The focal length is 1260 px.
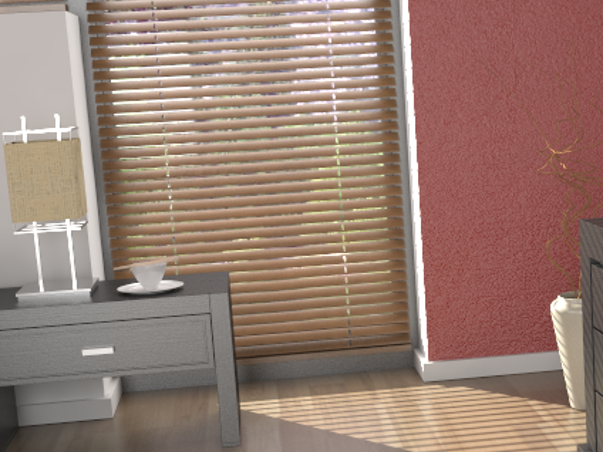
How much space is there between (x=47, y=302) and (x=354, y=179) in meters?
1.13

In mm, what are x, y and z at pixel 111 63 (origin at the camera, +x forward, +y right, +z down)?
(4013, -582, -501)

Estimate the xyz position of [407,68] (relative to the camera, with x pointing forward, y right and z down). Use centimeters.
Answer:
(397, 33, -49)

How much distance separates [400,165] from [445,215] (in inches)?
10.9

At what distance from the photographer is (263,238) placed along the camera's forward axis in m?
4.15

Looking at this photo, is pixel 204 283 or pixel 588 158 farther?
pixel 588 158

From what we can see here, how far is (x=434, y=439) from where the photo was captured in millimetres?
3326

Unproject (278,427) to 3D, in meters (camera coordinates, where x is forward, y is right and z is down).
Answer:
(3.58, -0.07, 0.57)

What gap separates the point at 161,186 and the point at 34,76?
55 cm

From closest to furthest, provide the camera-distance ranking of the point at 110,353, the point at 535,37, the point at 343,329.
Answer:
the point at 110,353, the point at 535,37, the point at 343,329

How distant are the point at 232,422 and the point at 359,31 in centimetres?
139

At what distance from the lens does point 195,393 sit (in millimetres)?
4068

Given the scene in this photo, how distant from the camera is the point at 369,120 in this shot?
4.05 meters

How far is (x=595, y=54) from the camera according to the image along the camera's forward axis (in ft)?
12.8

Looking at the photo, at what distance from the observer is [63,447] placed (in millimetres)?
3555

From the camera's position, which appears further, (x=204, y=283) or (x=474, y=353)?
(x=474, y=353)

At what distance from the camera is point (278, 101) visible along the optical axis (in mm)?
4039

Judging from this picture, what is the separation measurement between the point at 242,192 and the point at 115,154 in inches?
16.1

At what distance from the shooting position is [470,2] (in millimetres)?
3865

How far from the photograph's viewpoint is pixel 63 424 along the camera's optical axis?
3804 millimetres

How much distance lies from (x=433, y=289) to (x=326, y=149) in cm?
57

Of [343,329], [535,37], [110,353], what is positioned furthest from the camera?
[343,329]

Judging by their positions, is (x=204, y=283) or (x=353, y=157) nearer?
(x=204, y=283)
